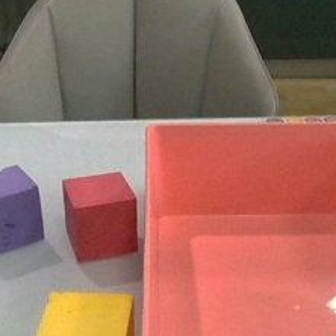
the spot at (8, 324) vs the spot at (65, 321) nearer:
The spot at (65, 321)
the spot at (127, 315) vs the pink bin seen at (318, 291) nearer:
The spot at (127, 315)
the spot at (152, 191) vs the spot at (332, 137) nearer:
The spot at (152, 191)
the spot at (138, 250) distance to camera:
0.582 metres
depth at the spot at (55, 241):
0.601 metres
